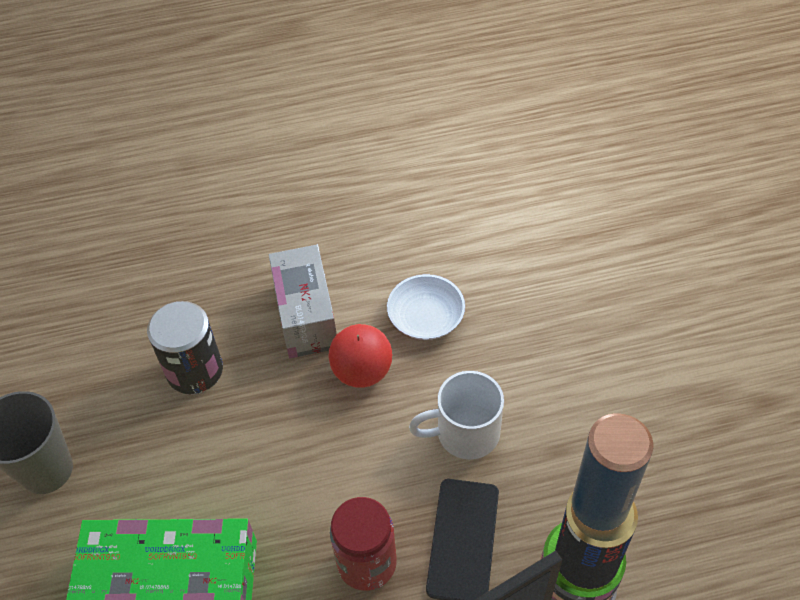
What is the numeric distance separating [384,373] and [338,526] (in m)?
0.248

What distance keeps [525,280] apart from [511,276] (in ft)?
0.065

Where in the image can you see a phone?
(462, 540)

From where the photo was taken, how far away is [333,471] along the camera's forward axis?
3.937 ft

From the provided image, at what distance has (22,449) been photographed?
120.6 cm

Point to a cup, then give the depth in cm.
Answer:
(26, 435), 119.9 cm

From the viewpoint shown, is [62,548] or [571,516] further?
[62,548]

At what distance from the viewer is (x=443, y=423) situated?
1.165 m

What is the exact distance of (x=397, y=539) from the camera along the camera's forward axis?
3.767 feet

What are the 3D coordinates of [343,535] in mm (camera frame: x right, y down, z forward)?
(-59, 245, 1033)

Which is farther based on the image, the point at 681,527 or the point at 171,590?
the point at 681,527

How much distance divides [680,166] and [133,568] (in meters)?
0.941

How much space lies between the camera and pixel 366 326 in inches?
48.82

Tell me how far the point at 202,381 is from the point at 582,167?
0.639 metres

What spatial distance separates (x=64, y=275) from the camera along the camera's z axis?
1.385 meters

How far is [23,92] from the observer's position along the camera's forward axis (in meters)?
1.601

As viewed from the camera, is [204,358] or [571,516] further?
[204,358]

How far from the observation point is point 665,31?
1.636 meters

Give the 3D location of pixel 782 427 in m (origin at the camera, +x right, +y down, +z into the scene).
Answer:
(0.468, 0.156, 1.215)
